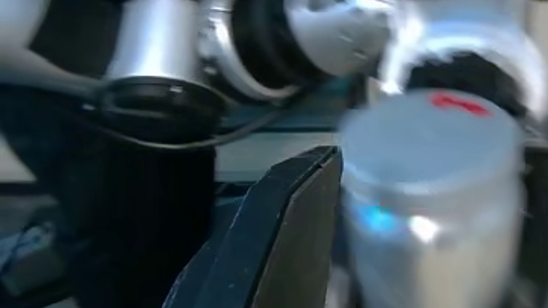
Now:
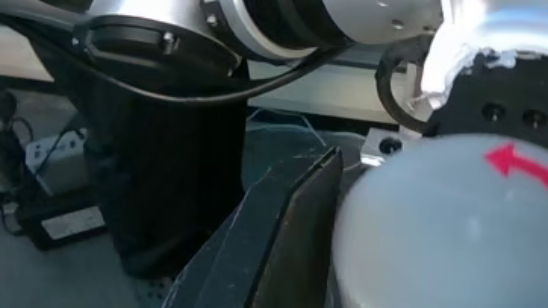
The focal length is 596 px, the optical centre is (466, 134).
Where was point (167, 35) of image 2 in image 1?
[173, 88]
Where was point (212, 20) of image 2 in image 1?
[211, 71]
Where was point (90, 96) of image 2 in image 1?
[62, 182]
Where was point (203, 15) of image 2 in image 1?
[201, 69]
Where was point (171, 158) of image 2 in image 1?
[146, 234]
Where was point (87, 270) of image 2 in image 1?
out of view
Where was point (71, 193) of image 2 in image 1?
[40, 288]
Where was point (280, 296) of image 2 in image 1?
on the gripper
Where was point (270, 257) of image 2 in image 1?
on the gripper
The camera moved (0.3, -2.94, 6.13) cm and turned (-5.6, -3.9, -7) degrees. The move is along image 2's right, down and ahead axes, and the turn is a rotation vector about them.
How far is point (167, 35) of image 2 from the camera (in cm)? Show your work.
Same point in image 1: (173, 88)
Lens distortion: small
Corrected for the turn = (173, 88) rotated by (5.6, 3.9, 7) degrees = (229, -1)
Disparity in x = 229 − 167 = 62 px
Pixels from centre = 229 − 466 = -237 px
Depth = (focal length × move right − pixels from centre × move ahead) ÷ disparity = (596 × 0.3 − (-237) × 6.13) ÷ 62 = (178.8 − (-1452.81)) ÷ 62 = 1631.61 ÷ 62 = 26.3 cm
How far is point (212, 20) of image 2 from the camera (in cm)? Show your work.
Same point in image 1: (211, 71)
Lens distortion: small
Corrected for the turn = (211, 71) rotated by (5.6, 3.9, 7) degrees = (267, -14)
Disparity in x = 267 − 212 = 55 px
Pixels from centre = 267 − 466 = -199 px
Depth = (focal length × move right − pixels from centre × move ahead) ÷ disparity = (596 × 0.3 − (-199) × 6.13) ÷ 55 = (178.8 − (-1219.87)) ÷ 55 = 1398.67 ÷ 55 = 25.4 cm
